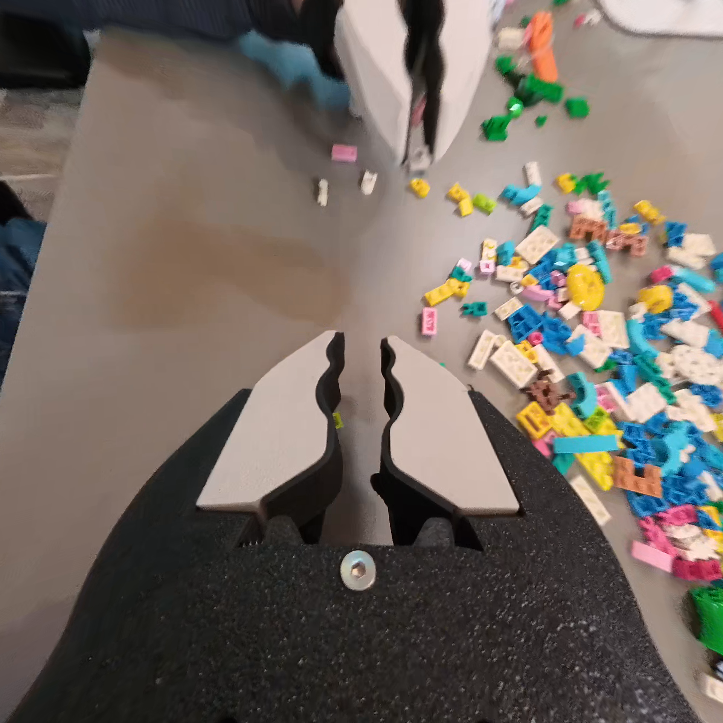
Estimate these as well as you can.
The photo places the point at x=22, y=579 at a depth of 4.9 inches.
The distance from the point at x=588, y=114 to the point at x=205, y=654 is 15.1 inches.
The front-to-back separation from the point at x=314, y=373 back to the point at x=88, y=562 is 1.1 inches.
